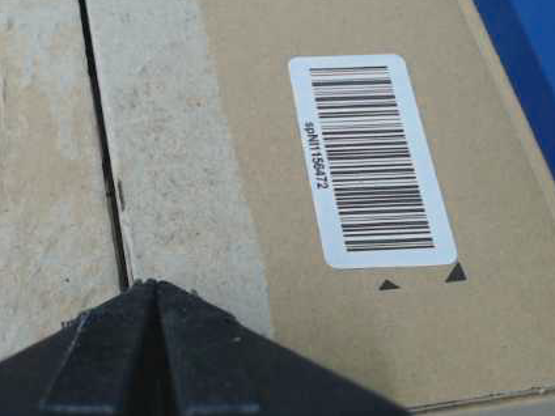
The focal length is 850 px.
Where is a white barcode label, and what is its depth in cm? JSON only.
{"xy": [373, 160], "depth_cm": 18.0}
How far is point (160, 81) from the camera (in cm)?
18.7
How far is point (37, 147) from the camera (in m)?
0.180
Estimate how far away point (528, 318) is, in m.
0.163
